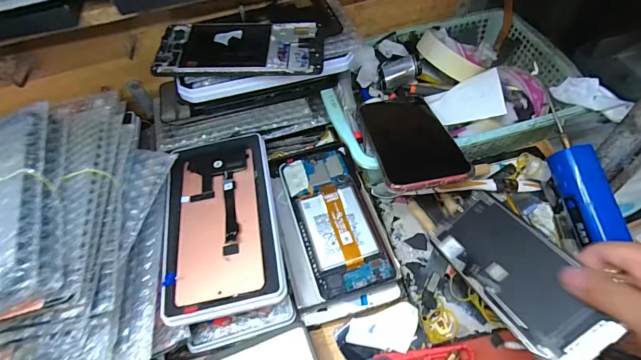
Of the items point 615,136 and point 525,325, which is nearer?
point 525,325

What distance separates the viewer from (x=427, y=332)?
325 mm

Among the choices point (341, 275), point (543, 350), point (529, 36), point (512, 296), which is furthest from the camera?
point (529, 36)

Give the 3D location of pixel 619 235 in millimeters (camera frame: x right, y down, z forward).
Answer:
(262, 48, 317)

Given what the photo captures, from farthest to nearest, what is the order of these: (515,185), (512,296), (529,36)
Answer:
(529,36)
(515,185)
(512,296)

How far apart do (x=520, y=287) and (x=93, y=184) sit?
0.347 m

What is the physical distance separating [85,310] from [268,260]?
0.429ft

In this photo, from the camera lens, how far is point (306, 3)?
380 millimetres

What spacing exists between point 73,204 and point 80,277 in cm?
5.8

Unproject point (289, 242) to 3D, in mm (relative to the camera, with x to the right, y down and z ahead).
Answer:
(-31, 64, 373)

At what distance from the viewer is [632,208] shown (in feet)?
1.570

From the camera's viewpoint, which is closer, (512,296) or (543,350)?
(543,350)

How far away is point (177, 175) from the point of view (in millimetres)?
370

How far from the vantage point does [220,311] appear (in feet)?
0.949

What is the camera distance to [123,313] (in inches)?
11.22

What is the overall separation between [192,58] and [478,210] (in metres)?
0.304

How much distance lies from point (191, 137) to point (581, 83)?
0.410 m

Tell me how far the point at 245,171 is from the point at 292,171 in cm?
5.8

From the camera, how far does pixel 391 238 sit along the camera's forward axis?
0.380m

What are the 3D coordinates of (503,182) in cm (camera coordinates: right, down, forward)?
(19.4, 0.2, 38.3)

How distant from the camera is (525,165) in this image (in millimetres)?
410

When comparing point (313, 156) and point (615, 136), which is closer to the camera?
point (615, 136)

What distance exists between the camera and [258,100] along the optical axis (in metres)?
0.392
